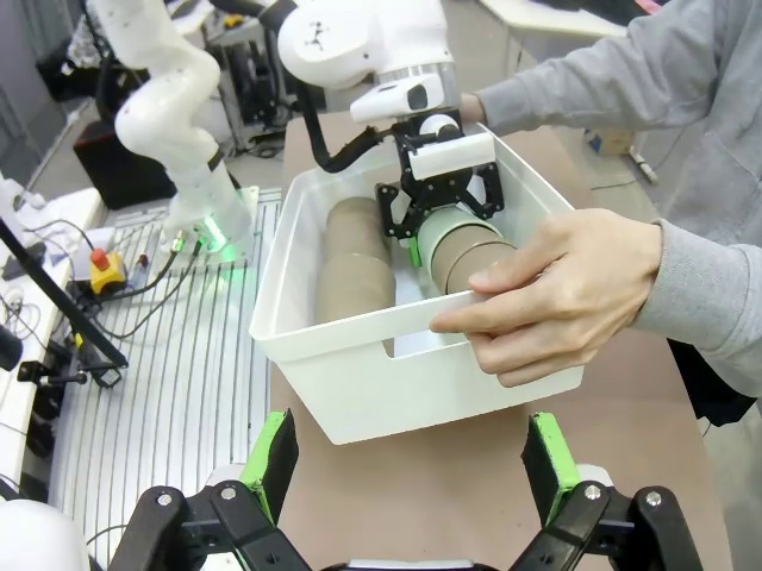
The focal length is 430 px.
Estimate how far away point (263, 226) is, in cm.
94.0
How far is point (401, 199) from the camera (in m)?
0.487
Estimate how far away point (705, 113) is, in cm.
41.2
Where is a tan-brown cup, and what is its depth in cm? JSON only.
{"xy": [488, 250], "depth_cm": 35.9}
